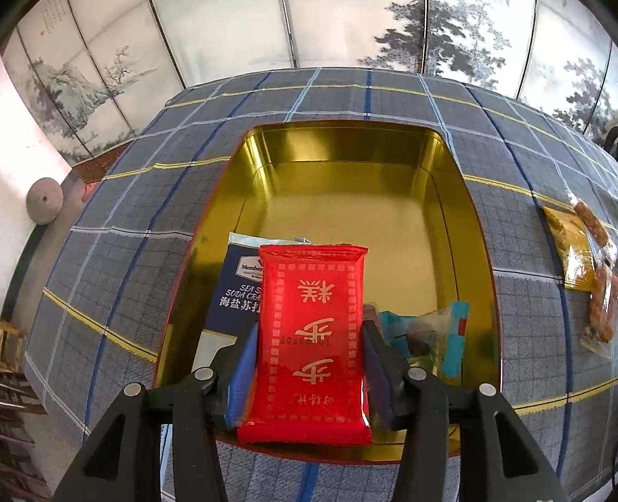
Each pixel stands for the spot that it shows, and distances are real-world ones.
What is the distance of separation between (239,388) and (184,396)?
1.9 centimetres

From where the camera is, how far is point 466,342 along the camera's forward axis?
0.412ft

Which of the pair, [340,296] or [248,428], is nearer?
[248,428]

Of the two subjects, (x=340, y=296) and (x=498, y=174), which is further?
(x=498, y=174)

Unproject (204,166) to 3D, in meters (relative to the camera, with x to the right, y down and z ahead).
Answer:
(-0.125, -0.102, 0.271)

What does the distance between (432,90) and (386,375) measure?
1.545ft

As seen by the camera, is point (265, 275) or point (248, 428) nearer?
point (248, 428)

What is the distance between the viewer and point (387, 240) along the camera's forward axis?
0.618ft

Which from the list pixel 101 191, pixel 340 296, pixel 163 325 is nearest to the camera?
pixel 340 296

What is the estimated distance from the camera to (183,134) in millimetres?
334

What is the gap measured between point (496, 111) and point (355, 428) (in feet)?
1.680

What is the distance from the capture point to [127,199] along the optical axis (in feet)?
0.879

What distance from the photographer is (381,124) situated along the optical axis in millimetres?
193

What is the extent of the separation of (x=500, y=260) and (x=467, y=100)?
34.6 cm

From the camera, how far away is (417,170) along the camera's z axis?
22.3 cm

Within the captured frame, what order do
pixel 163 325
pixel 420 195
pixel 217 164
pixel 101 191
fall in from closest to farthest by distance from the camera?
pixel 163 325
pixel 420 195
pixel 217 164
pixel 101 191

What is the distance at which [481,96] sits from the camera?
0.339 meters

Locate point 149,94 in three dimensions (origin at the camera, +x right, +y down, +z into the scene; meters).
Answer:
(-0.781, -0.780, 0.869)

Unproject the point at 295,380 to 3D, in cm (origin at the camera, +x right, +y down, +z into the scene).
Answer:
(-0.6, 5.6, 10.0)

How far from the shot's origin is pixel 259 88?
39.2 cm

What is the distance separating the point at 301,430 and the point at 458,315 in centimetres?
10.3

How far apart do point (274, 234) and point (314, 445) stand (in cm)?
15.5

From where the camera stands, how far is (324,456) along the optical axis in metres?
0.082
